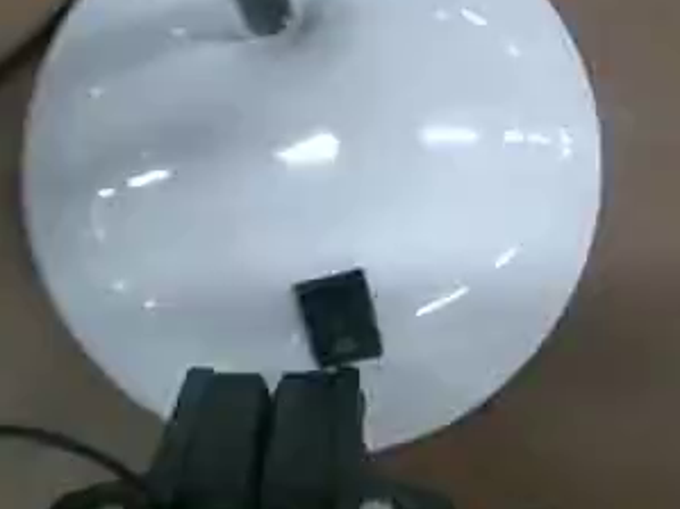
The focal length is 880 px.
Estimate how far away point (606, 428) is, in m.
0.210
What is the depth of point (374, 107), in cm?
21.2
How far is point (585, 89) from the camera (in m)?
0.212
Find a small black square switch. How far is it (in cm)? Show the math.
Location: (335, 316)
Edge pixels: (306, 329), (374, 310)
Span in pixels = √((374 − 306)² + (329 − 310)²) = 71 px
Physical span ≈ 1.5 cm
Distance = focal length × physical span / span in pixels = 880 × 1.5 / 71 = 18.6 cm
